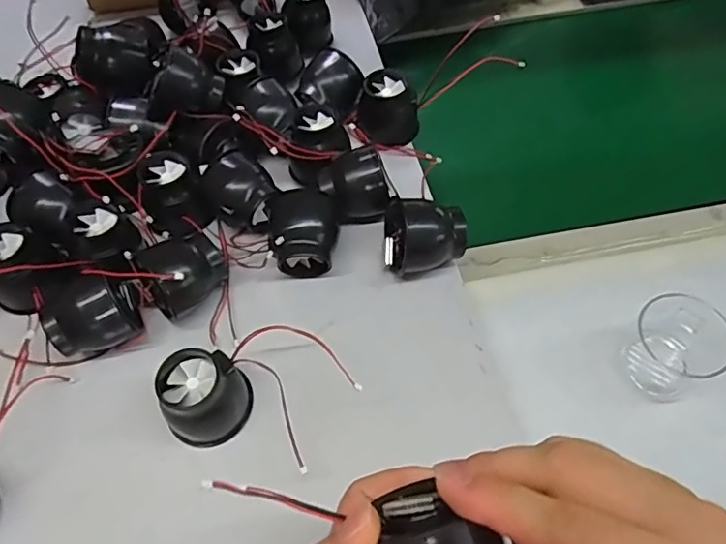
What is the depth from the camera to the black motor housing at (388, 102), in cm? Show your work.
Edges: (387, 68), (387, 146)
Real size across the view: about 7.0 cm
Size in the image = 146 - 68 = 78 px
Focal length: about 560 px
Depth = focal length * real size / size in the image = 560 * 7.0 / 78 = 50.3 cm
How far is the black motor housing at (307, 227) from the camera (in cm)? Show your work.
Edges: (303, 188), (303, 278)
Real size across the view: about 6.9 cm
Size in the image = 278 - 188 = 90 px
Depth = focal length * real size / size in the image = 560 * 6.9 / 90 = 42.9 cm
